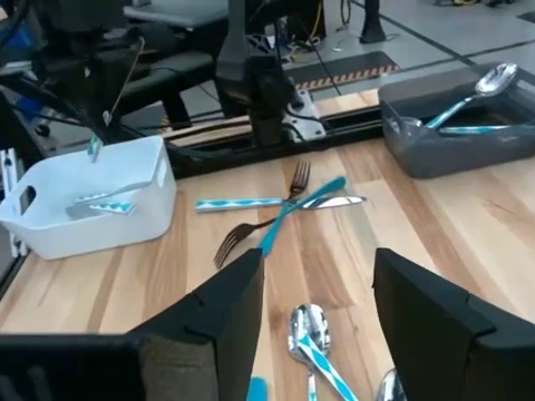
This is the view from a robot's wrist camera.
> Comparing closeness to the camera, which of these claims is a mistake: the teal handle near (337, 184) is nearer or the striped handle near (309, 349) is nearer?
The teal handle is nearer.
> If the striped handle near (309, 349) and the teal handle near (337, 184) were lined up directly in front of the lens without changing how far each is from it, which would be at least partly hidden, the teal handle near (337, 184) or the striped handle near (309, 349)?
The teal handle.
> Ranked by vertical place in the image, with rank 1 nearest the top edge, which of the teal handle near (337, 184) or the striped handle near (309, 349) has the higher-numbered rank?
The striped handle.
